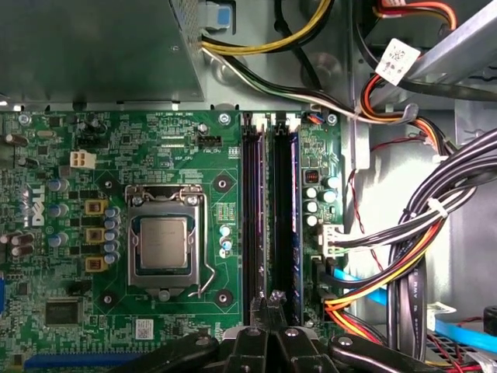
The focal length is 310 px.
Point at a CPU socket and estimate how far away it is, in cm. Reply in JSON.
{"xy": [166, 214], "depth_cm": 19.8}
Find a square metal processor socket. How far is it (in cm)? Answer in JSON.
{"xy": [163, 235], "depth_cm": 19.7}
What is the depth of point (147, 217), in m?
0.20
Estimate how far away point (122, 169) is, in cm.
20.4
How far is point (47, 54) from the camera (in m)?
0.14
